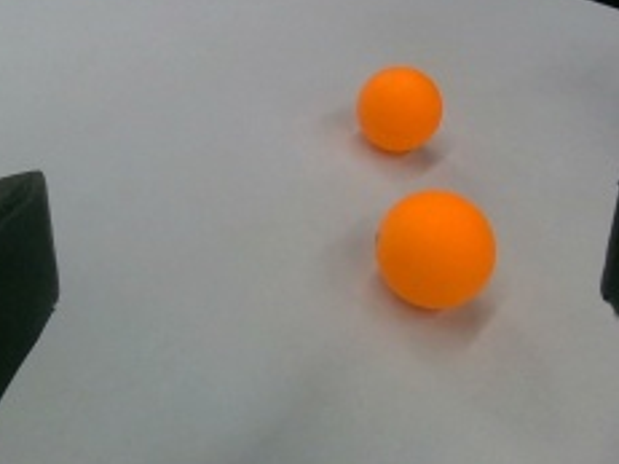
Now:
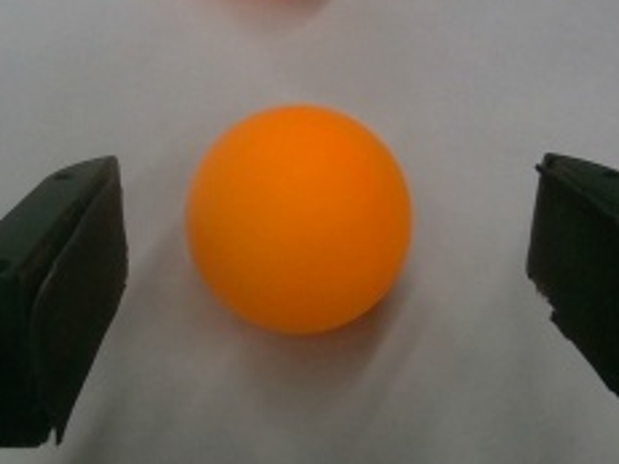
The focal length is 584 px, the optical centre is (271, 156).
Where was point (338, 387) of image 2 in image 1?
[455, 354]
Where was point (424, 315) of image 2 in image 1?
[504, 327]
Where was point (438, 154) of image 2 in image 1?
[506, 250]
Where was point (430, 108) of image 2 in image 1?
[499, 227]
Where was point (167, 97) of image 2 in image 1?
[343, 205]
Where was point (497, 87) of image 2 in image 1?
[541, 220]
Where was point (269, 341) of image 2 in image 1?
[413, 327]
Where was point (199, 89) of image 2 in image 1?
[361, 203]
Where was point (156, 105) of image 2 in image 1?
[337, 208]
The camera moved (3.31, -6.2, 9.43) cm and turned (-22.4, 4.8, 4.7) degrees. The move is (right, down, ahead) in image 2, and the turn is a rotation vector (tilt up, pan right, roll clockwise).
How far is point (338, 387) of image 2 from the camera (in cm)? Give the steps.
Same point in image 1: (455, 354)
Lens distortion: small
Corrected for the turn = (455, 354) rotated by (22.4, -4.8, -4.7) degrees = (400, 104)
Shift in y = 104 − 387 = -283 px
Pixels from centre = 104 − 156 = -52 px
Depth = (focal length × move down − pixels from centre × move ahead) ÷ shift = (584 × (-6.2) − (-52) × 9.43) ÷ (-283) = (-3620.8 − (-490.36)) ÷ (-283) = -3130.44 ÷ (-283) = 11.1 cm
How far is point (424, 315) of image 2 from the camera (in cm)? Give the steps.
Same point in image 1: (504, 327)
Lens distortion: small
Corrected for the turn = (504, 327) rotated by (22.4, -4.8, -4.7) degrees = (446, 76)
Shift in y = 76 − 315 = -239 px
Pixels from centre = 76 − 156 = -80 px
Depth = (focal length × move down − pixels from centre × move ahead) ÷ shift = (584 × (-6.2) − (-80) × 9.43) ÷ (-239) = (-3620.8 − (-754.4)) ÷ (-239) = -2866.4 ÷ (-239) = 12.0 cm
